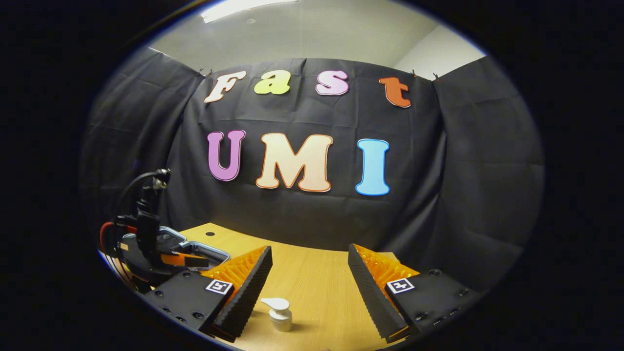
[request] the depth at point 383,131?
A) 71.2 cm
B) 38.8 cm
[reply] A) 71.2 cm
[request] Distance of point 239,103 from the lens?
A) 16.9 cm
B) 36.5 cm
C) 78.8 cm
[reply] C) 78.8 cm
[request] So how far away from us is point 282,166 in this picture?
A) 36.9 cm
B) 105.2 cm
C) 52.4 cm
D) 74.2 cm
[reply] D) 74.2 cm
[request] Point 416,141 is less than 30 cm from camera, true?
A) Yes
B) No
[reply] B) No
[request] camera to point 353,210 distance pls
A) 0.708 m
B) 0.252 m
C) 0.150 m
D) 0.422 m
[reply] A) 0.708 m
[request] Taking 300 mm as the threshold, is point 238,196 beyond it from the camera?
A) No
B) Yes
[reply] B) Yes
